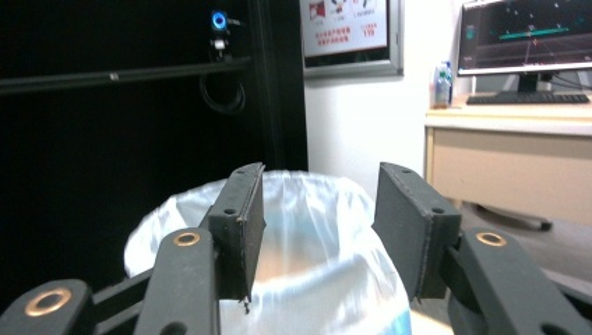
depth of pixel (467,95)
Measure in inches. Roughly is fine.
63 in
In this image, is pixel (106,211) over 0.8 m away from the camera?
yes
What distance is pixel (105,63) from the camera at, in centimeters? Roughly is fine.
111 cm
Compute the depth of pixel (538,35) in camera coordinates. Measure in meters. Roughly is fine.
1.35 m
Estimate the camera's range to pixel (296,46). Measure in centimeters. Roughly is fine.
146 cm
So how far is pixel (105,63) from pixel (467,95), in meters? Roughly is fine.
1.68 m
